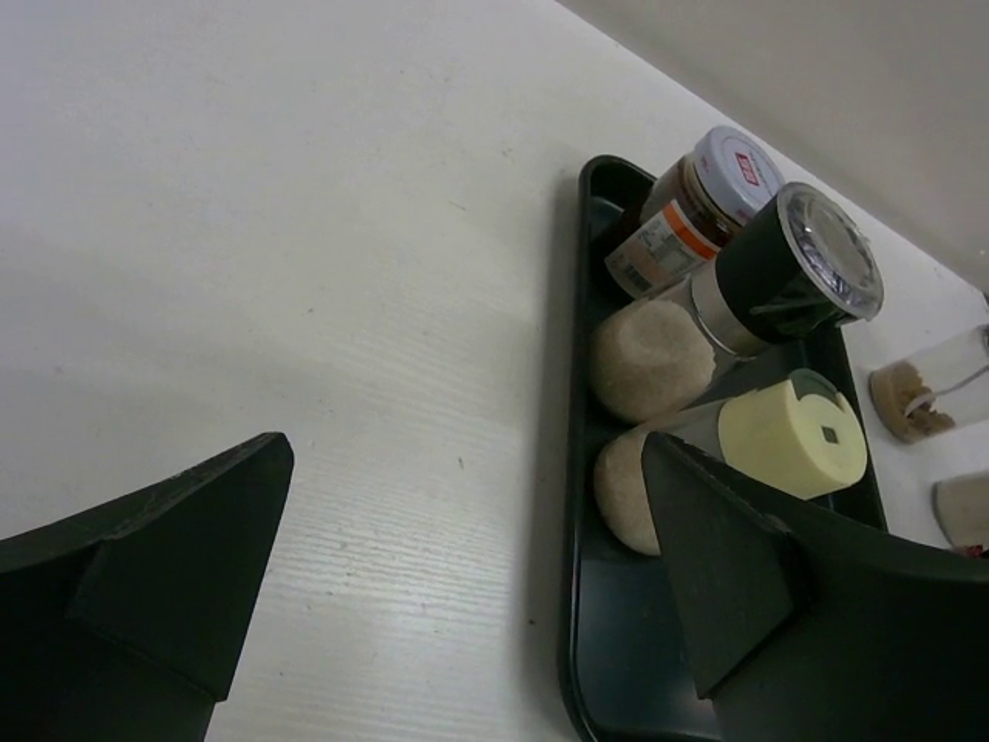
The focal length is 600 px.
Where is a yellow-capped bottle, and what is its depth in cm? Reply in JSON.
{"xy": [788, 441], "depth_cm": 21.8}
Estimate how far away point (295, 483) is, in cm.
22.8
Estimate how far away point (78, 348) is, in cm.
21.0
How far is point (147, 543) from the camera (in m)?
0.089
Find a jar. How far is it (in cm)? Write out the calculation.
Location: (696, 192)
Opposite edges: (620, 283), (757, 146)
Apparent size = sqrt((757 - 620)^2 + (283 - 146)^2) = 194 px
Physical size: about 10.4 cm
Distance from the camera = focal length * physical size / apparent size = 600 * 10.4 / 194 = 32.2 cm
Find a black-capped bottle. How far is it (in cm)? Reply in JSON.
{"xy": [791, 268], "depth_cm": 22.5}
